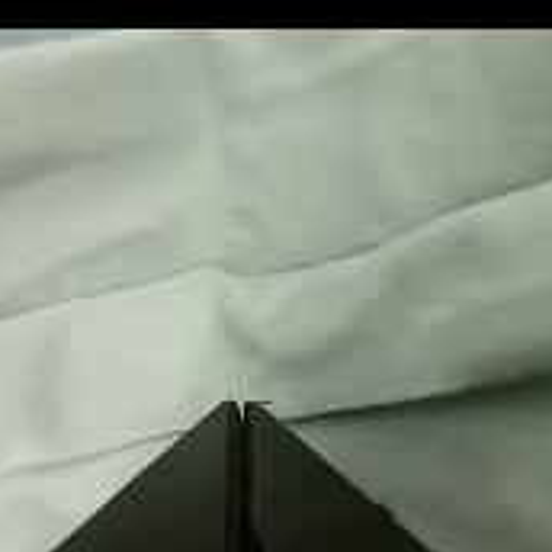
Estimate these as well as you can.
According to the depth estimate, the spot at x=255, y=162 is 22.0cm from the camera.
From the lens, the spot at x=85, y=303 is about 20.8cm away.
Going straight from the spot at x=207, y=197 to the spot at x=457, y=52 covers 9.3cm.
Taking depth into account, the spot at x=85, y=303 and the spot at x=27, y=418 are 3.5cm apart.
